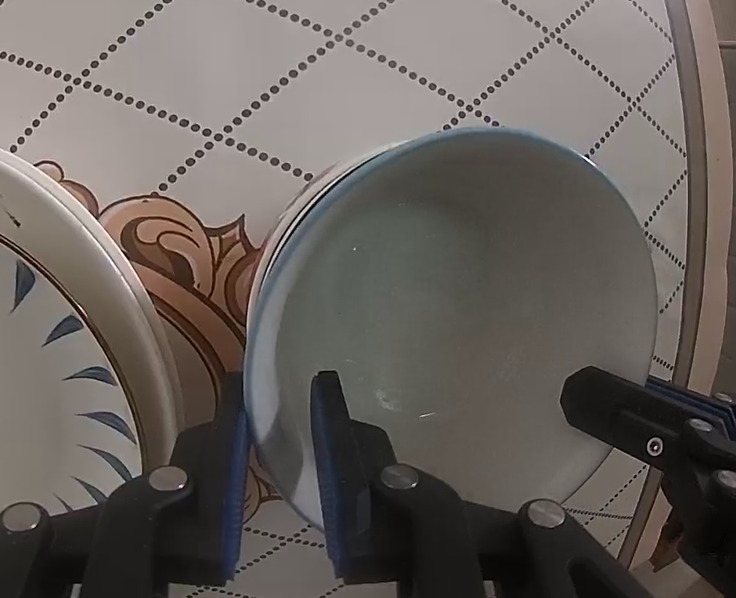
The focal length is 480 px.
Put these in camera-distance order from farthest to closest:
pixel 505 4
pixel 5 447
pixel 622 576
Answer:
pixel 505 4 → pixel 5 447 → pixel 622 576

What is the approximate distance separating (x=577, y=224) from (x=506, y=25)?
0.119 metres

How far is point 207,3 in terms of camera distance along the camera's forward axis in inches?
6.02

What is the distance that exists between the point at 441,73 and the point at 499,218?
0.274ft

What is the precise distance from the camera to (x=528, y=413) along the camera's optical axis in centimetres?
15.6

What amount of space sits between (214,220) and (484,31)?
0.143 m

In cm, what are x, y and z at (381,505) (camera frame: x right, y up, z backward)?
(0.4, -3.6, -7.8)

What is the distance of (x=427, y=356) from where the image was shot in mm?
170

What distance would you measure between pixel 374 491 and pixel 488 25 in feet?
0.633

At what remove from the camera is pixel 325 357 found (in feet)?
0.505

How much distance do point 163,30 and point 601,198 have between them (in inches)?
6.42

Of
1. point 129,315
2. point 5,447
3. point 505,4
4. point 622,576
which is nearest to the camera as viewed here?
point 622,576

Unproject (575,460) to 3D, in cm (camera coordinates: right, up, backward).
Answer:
(6.8, -5.1, -13.7)

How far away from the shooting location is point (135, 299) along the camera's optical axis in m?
0.138

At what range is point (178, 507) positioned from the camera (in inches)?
2.81

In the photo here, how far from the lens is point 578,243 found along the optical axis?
128 mm

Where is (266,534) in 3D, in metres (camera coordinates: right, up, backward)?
(-0.048, -0.126, -0.229)

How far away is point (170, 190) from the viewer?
170mm

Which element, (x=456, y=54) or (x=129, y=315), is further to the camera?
(x=456, y=54)

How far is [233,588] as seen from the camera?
0.237 m

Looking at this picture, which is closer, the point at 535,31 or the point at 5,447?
the point at 5,447

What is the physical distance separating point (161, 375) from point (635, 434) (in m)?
0.145

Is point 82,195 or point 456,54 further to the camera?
point 456,54
